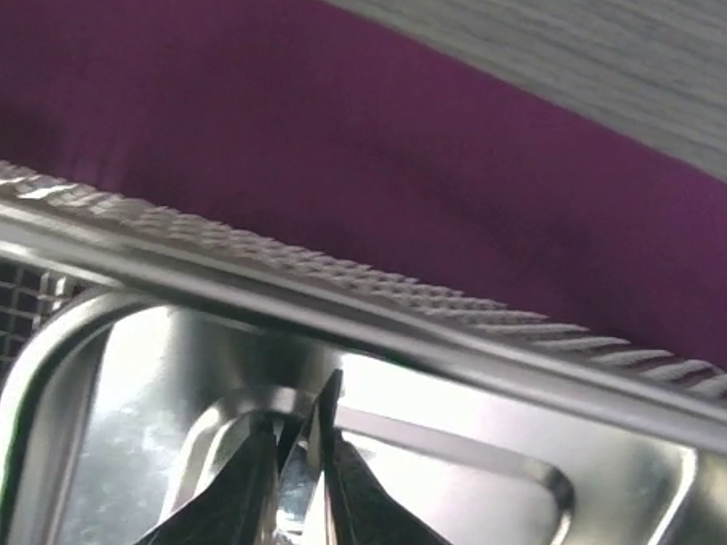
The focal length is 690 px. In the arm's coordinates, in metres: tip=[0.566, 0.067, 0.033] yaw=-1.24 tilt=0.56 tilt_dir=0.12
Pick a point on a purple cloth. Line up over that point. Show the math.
Purple cloth: pixel (208, 95)
Going straight down, the gripper lands at: (294, 445)
Gap right in the picture ≈ -0.016 m
Gap up in the picture ≈ 0.073 m
Picture right, in the arm's axes = (cos(yaw), sin(yaw)) = (cos(-1.24), sin(-1.24)) = (0.325, -0.946)
Picture up, in the arm's axes = (-sin(yaw), cos(yaw)) = (0.946, 0.325)
Move = gap right * picture right + gap up * picture up = -0.016 * (0.325, -0.946) + 0.073 * (0.946, 0.325) = (0.064, 0.039) m
Target = tip + move = (0.566, 0.067) + (0.064, 0.039) = (0.630, 0.106) m
Length of the move = sqrt(0.064^2 + 0.039^2) = 0.075 m
Lined up already (within 0.02 m)? 0.075 >= 0.02, so no
